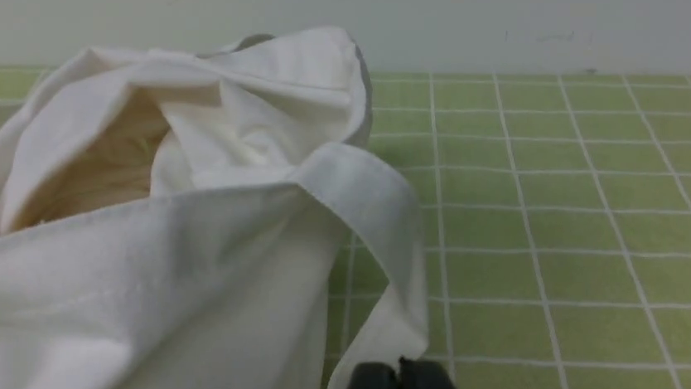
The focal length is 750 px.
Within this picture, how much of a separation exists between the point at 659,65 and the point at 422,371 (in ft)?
1.674

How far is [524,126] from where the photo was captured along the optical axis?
20.13 inches

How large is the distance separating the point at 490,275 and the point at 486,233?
3.6 centimetres

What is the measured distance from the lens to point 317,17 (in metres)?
0.547

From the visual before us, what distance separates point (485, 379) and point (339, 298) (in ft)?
0.267

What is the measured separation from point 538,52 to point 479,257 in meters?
0.217

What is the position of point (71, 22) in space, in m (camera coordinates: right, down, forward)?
(-0.200, -0.125, 0.565)

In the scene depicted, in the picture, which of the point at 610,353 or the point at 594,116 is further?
the point at 594,116

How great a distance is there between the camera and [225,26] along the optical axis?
55.7 cm

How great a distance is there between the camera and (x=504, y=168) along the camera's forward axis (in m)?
0.468

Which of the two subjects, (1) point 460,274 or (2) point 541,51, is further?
(2) point 541,51

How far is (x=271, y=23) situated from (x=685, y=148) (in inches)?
11.73

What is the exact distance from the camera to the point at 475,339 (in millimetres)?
350

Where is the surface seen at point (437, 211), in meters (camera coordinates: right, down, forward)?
(0.054, 0.010, 0.433)

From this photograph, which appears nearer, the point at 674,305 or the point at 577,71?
the point at 674,305

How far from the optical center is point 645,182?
45.4cm

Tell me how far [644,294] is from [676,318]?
20 millimetres

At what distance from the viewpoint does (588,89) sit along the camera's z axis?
55.3 cm

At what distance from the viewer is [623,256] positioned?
15.65 inches

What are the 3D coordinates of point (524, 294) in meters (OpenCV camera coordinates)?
(0.090, 0.051, 0.374)

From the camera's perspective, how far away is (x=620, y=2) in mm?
525
